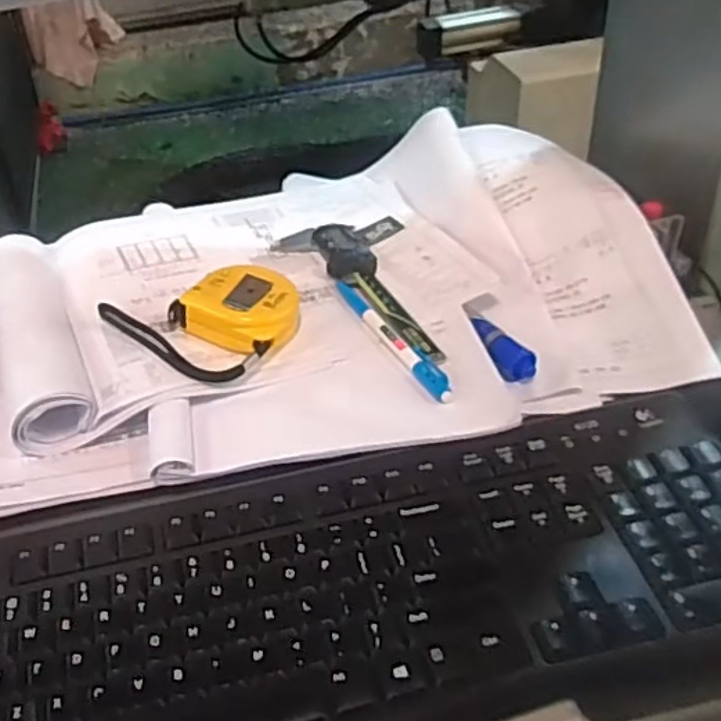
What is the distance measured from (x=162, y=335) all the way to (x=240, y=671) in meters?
0.23

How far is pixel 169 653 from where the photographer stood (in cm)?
36.3

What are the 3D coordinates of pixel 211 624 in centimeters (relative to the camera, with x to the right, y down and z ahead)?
(-7.6, 13.0, 37.4)

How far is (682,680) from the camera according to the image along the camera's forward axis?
37.6 centimetres

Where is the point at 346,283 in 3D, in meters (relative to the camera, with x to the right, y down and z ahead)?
(-0.015, -0.056, 0.566)

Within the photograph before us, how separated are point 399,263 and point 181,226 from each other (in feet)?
0.58

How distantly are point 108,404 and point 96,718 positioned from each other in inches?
7.07

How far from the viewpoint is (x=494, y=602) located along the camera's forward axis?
0.38 m

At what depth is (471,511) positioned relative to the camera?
421 mm

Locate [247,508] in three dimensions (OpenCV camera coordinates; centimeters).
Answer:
(-6.5, 8.1, 42.0)

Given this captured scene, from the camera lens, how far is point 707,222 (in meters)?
0.60

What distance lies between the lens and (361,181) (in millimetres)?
686

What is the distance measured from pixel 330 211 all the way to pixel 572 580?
36.8cm

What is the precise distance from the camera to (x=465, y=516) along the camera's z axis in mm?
418

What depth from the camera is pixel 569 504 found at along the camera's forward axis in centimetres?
42.6

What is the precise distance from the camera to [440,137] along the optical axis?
666 mm
